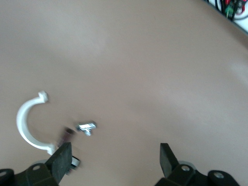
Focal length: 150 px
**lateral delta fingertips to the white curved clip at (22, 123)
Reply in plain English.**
The left/right displacement of the white curved clip at (22, 123) relative to the tool tip is 31.3 cm to the left.

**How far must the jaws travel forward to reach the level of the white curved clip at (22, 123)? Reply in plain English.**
Depth-wise, along the approach, the white curved clip at (22, 123) lies in front of the fingers by 29.8 cm.

